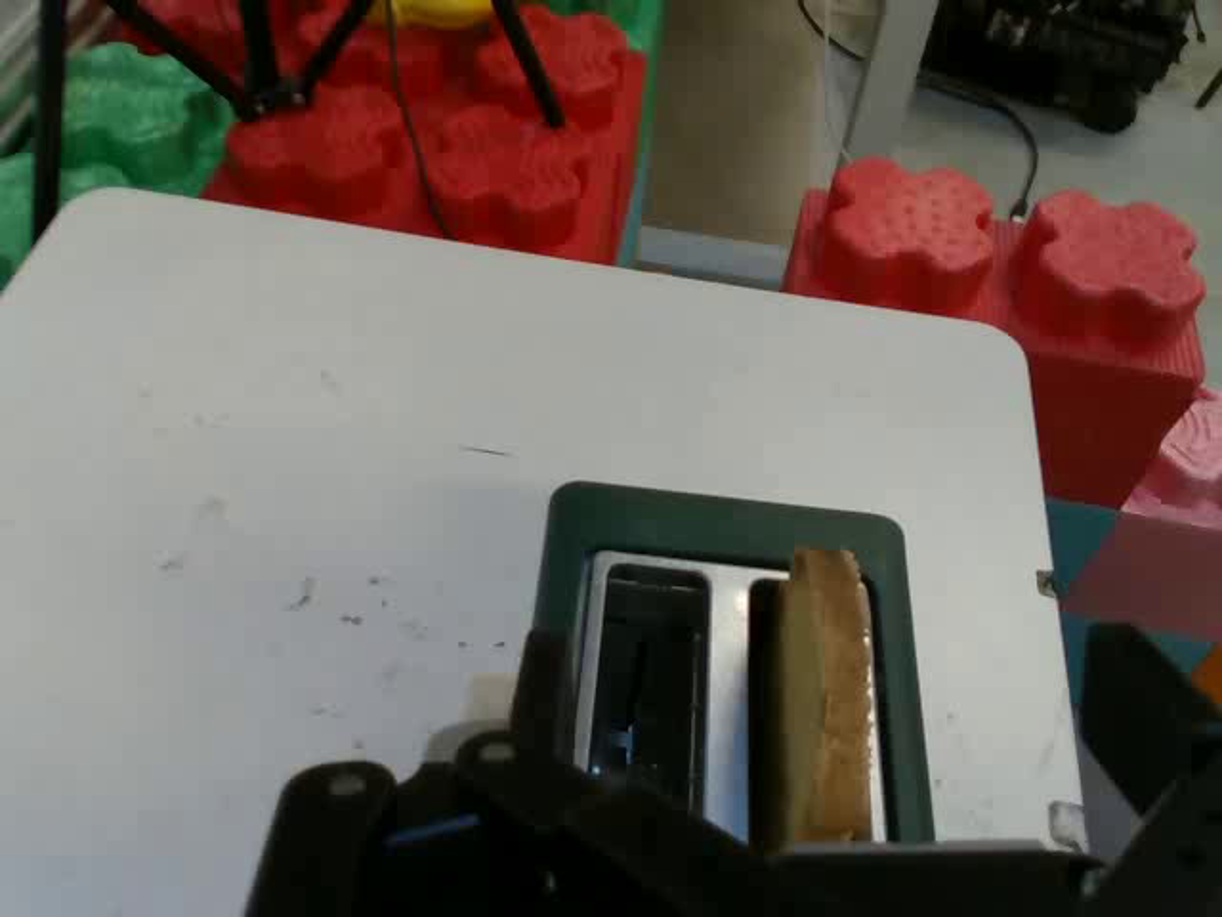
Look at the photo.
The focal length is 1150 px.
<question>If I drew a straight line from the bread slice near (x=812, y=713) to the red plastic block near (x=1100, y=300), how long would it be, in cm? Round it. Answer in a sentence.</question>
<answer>Going straight from the bread slice near (x=812, y=713) to the red plastic block near (x=1100, y=300) covers 61 cm.</answer>
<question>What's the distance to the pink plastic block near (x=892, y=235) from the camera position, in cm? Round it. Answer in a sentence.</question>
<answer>In this image, the depth of the pink plastic block near (x=892, y=235) is roughly 83 cm.</answer>
